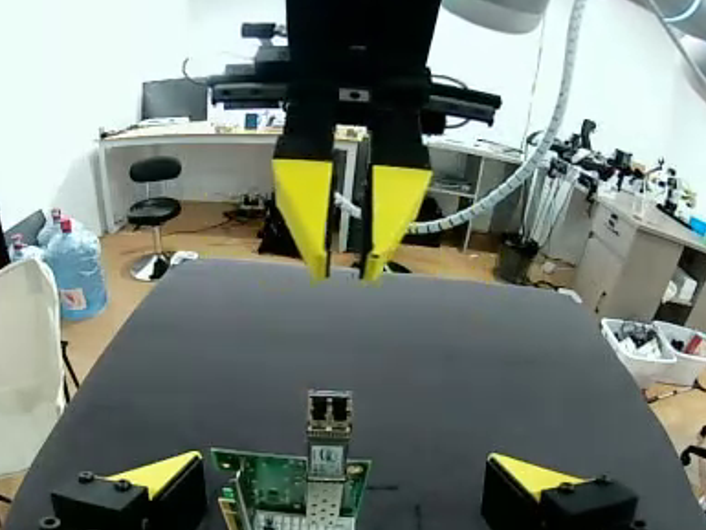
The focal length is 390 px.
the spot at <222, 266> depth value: 58 centimeters
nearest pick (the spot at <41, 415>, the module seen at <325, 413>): the module seen at <325, 413>
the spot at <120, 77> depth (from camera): 229 centimeters
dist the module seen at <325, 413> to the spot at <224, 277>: 45 centimeters
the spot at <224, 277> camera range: 55 centimeters
